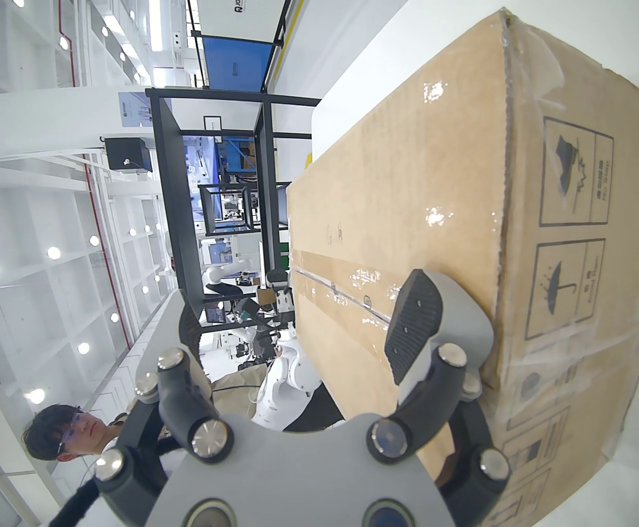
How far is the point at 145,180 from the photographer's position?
4.261m

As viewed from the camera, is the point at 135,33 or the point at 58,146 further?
the point at 135,33

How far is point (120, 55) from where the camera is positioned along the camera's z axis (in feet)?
11.986

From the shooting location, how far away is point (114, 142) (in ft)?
9.164

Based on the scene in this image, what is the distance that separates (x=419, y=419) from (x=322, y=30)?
9.218 feet

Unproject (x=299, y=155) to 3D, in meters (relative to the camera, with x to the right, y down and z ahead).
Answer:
(-0.167, -1.390, 2.949)

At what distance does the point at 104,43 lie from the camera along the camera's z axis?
3.318m

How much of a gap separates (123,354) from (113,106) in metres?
4.050

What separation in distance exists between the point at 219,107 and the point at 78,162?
8.636ft

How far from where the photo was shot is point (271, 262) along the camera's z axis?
982 millimetres

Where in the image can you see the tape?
(339, 285)

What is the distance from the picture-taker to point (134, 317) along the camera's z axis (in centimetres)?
451.2

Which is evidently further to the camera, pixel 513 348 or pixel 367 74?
pixel 367 74

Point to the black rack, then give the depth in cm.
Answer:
(169, 200), 74.2 cm

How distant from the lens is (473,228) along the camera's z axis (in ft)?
0.272

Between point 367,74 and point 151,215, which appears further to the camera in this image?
point 151,215

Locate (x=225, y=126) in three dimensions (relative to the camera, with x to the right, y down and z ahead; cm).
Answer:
(-128.7, -209.8, 345.5)

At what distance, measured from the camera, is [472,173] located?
8.0 centimetres

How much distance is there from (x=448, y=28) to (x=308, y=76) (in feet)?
8.787
